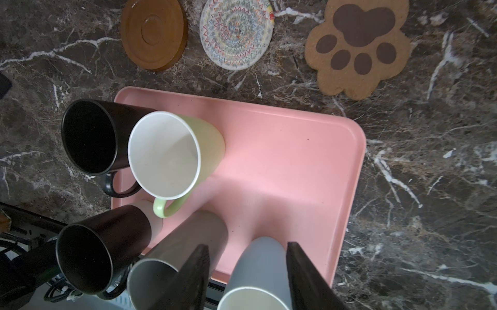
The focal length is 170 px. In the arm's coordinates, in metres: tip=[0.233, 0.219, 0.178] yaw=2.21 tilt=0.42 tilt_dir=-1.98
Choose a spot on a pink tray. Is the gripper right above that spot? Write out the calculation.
Pink tray: pixel (278, 190)
Going straight down, the gripper lands at: (273, 178)
Offset right in the image ≈ 0.009 m
Offset up in the image ≈ -0.015 m
Image right, in the arm's axes = (cos(yaw), sin(yaw)) = (cos(2.21), sin(2.21)) = (-0.597, 0.803)
Image up, in the arm's axes = (-sin(yaw), cos(yaw)) = (-0.803, -0.597)
Move = offset right · image right + offset up · image up = 0.009 · (-0.597, 0.803) + (-0.015) · (-0.803, -0.597) = (0.007, 0.016) m
Goal = tip + move = (0.233, 0.219) + (0.007, 0.016) = (0.240, 0.235) m
Distance to move = √(0.007² + 0.016²) = 0.017 m
Lined up (within 0.02 m)? 0.017 < 0.02, so yes
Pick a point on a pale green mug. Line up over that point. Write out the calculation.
Pale green mug: pixel (168, 142)
Going straight down, the gripper lands at: (273, 178)
Offset right in the image ≈ -0.126 m
Offset up in the image ≈ 0.050 m
Image right, in the arm's axes = (cos(yaw), sin(yaw)) = (cos(2.21), sin(2.21)) = (-0.597, 0.803)
Image up, in the arm's axes = (-sin(yaw), cos(yaw)) = (-0.803, -0.597)
Move = offset right · image right + offset up · image up = -0.126 · (-0.597, 0.803) + 0.050 · (-0.803, -0.597) = (0.035, -0.131) m
Goal = tip + move = (0.233, 0.219) + (0.035, -0.131) = (0.268, 0.088) m
Distance to move = √(0.035² + (-0.131)²) = 0.136 m
Lined up to begin with (within 0.02 m)? 0.136 ≥ 0.02, so no
